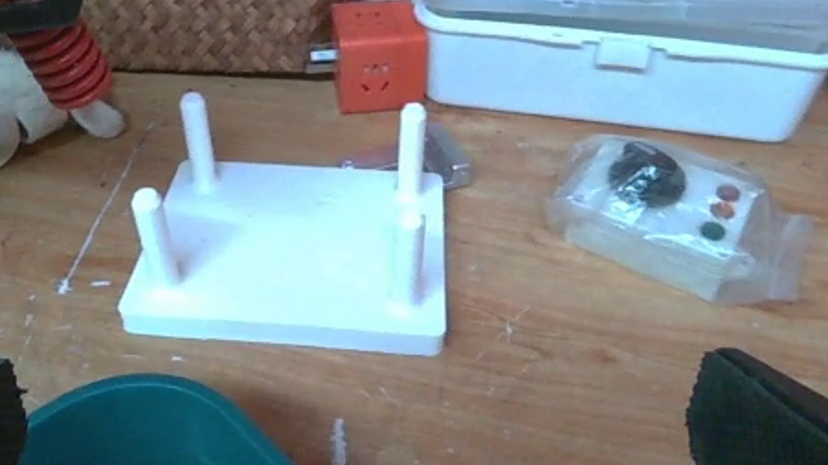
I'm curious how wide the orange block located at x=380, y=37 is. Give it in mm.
59 mm
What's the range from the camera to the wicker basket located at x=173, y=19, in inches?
19.9 in
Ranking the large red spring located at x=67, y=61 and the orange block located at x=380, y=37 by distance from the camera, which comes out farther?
The orange block
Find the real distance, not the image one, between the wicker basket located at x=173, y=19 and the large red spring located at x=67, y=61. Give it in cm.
22.9 cm
